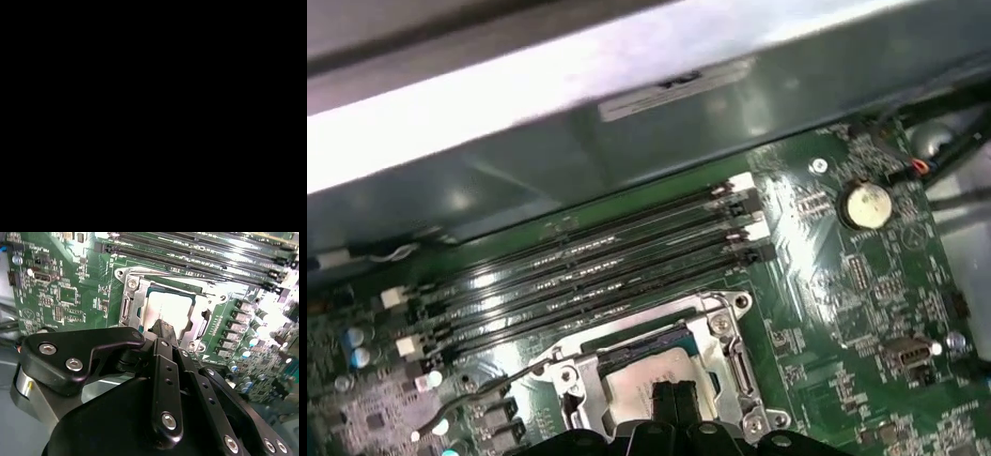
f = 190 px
which nearer the point at <56, 413> or the point at <257, 243>	The point at <56, 413>
depth to the cpu @ <168, 309>	16.8 cm
the point at <204, 263> or the point at <115, 348> farther away	The point at <204, 263>
farthest of the point at <171, 409> and the point at <133, 323>	The point at <133, 323>
camera depth of the point at <78, 275>	16.3 cm
the point at <204, 263> → the cpu @ <168, 309> length	4.8 cm
